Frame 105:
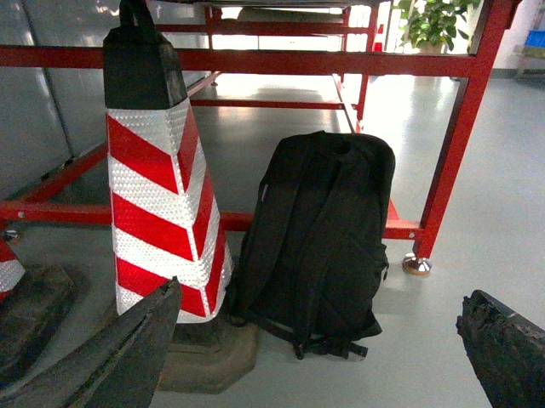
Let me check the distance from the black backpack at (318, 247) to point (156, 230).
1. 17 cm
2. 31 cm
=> 2
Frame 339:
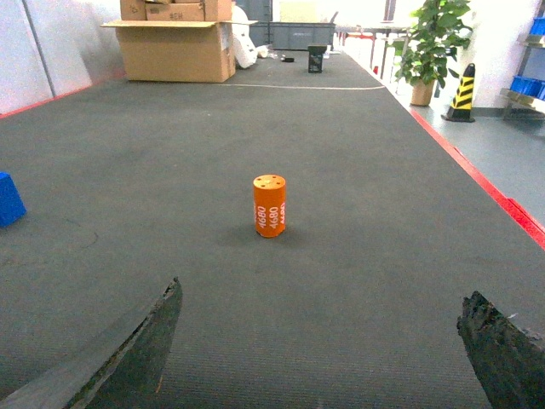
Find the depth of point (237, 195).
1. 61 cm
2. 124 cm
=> 1
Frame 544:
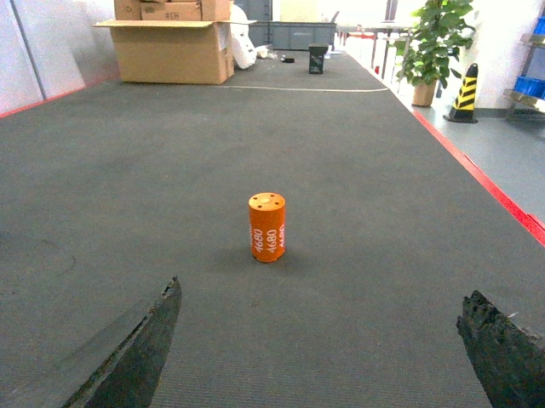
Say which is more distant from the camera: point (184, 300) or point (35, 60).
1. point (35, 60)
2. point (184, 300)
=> 1
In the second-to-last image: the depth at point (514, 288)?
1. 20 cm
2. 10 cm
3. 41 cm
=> 3
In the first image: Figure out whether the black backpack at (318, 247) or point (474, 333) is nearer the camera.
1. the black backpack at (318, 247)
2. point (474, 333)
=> 2
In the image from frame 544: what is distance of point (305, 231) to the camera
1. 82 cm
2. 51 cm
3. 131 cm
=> 2
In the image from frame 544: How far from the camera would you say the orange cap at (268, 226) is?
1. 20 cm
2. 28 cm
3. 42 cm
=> 3
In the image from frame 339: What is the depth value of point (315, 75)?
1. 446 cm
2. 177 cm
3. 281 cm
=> 2
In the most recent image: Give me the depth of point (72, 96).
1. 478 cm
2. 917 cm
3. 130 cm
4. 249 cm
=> 3
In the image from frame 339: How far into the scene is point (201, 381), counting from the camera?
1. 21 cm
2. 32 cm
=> 2
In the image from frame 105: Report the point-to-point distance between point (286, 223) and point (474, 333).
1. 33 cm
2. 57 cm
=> 2
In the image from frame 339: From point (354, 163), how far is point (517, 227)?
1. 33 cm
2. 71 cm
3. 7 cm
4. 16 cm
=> 1
